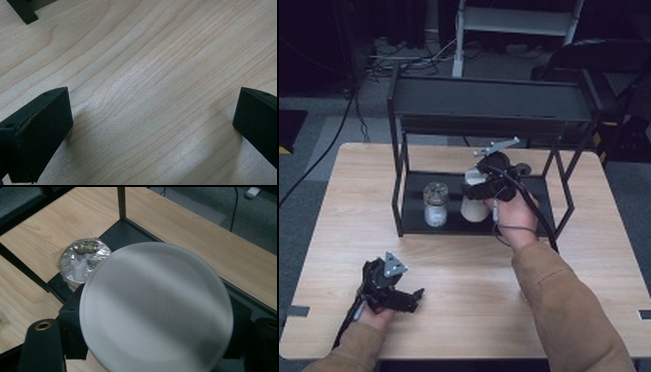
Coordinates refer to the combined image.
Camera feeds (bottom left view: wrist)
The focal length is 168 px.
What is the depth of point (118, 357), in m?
0.062
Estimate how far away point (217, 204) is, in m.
1.499
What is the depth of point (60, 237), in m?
0.360
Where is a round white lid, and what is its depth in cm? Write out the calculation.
Pixel: (154, 305)
Opposite edges: (79, 306), (231, 306)
Span in pixels = 231 - 79 = 152 px
Real span ≈ 6.4 cm
Depth = focal length * real span / span in pixels = 168 * 6.4 / 152 = 7.1 cm
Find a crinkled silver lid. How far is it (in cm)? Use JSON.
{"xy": [82, 258], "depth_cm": 17.9}
